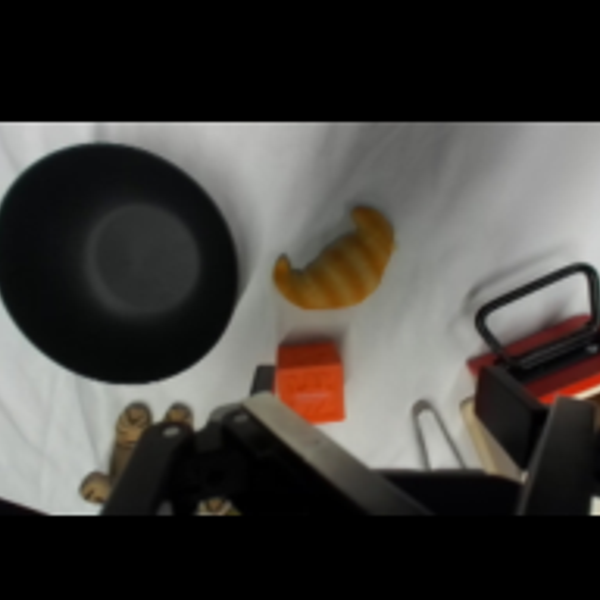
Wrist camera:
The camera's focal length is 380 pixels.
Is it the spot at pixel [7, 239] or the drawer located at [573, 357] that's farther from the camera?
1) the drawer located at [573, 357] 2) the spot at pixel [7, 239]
1

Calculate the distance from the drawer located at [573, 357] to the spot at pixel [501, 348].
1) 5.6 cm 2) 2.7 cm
1

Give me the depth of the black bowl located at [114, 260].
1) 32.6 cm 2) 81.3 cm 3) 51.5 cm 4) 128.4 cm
1

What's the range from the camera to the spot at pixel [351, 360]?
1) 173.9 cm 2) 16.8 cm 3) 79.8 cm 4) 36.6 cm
4

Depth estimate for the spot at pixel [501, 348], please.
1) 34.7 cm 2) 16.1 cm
1

